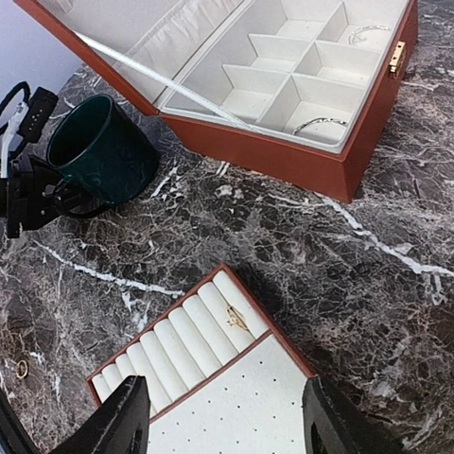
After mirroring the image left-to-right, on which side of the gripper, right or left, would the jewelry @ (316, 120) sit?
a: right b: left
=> b
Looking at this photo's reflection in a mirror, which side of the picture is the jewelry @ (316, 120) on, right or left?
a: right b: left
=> b
